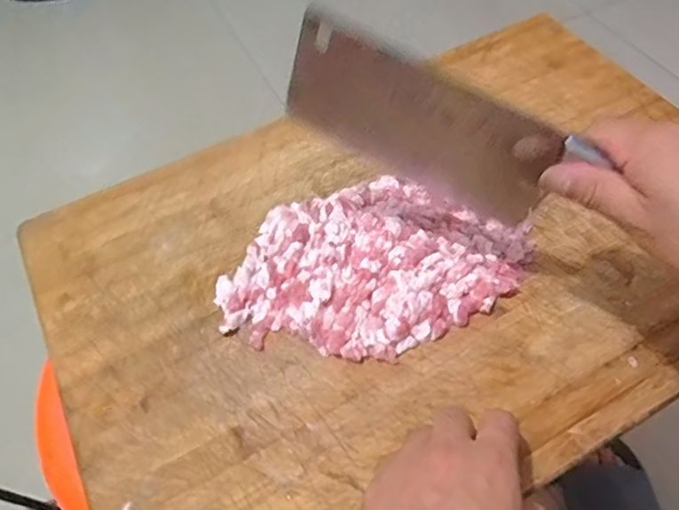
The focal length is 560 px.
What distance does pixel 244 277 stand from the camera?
44.1 centimetres

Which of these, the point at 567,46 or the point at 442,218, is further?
the point at 567,46

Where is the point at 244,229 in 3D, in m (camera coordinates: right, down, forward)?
(-0.081, -0.022, 0.479)

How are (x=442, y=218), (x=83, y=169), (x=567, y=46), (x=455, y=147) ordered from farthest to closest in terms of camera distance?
(x=83, y=169), (x=567, y=46), (x=442, y=218), (x=455, y=147)

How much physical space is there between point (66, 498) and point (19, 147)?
119.6cm

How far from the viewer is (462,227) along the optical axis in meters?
0.45

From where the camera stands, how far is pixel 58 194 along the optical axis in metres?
1.38

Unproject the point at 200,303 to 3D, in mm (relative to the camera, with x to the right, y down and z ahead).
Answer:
(-109, 38, 438)

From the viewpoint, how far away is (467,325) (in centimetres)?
41.5

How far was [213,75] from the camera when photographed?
1.49 m

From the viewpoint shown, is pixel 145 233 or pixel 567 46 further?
pixel 567 46

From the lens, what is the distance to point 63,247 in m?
0.48

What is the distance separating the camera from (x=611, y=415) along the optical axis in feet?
1.23

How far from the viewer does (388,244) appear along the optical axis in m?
0.44

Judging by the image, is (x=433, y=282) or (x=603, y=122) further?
(x=603, y=122)

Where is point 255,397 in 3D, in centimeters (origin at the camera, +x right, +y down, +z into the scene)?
(-6.0, 10.1, 39.5)

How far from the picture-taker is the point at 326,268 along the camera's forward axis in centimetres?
43.4

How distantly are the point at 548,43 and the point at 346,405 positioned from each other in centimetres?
45.3

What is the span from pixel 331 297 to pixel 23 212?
1.17 m

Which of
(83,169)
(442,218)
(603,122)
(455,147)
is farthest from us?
(83,169)

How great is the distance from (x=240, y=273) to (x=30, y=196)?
1128 millimetres

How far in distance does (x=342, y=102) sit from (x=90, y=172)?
1231 millimetres

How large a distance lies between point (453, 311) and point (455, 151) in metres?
0.13
